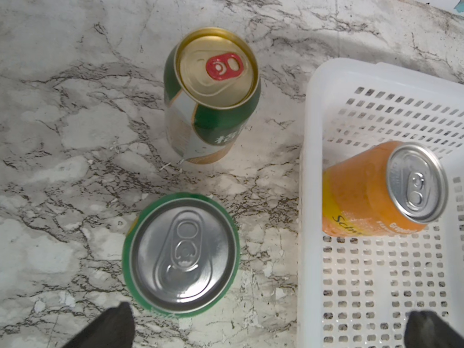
Input: If you had to nudge the bright green can at pixel 180,244 out of the gripper's reach, which direction, right or left, in the camera frame would you nudge it?
Output: left
Input: Scanning the image from right to left, is the bright green can at pixel 180,244 passed before the orange can at pixel 385,189?
Output: no
Input: Measuring in pixels up from the bottom edge of the photo, is the orange can at pixel 385,189 at a lesser height than the bright green can at pixel 180,244?
Output: no
Input: Suppose a robot must pull the orange can at pixel 385,189, not push it, so it ends up further off-centre in the image. Which side of the orange can at pixel 385,189 should the gripper hold, left or right?
Output: right
